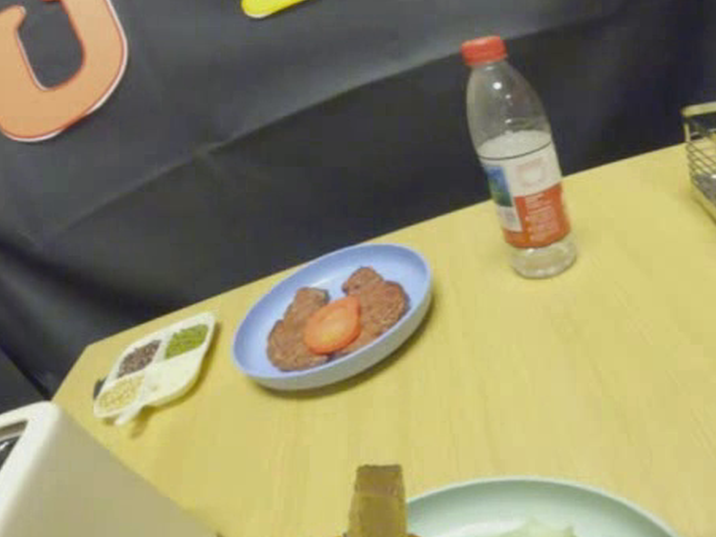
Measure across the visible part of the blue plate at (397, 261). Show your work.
True size: about 21.4 cm
Opposite edges: (238, 366), (429, 270)
Size in pixels = sqrt((429 - 238)^2 + (366 - 270)^2) = 214 px
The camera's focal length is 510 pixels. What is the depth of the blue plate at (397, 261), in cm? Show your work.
Distance = focal length * true size / size in pixels = 510 * 21.4 / 214 = 51.0 cm
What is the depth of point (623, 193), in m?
0.546
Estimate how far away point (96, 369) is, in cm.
67.0
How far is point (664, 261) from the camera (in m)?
0.406
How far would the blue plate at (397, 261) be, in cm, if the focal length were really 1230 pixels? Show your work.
Distance = focal length * true size / size in pixels = 1230 * 21.4 / 214 = 123.0 cm
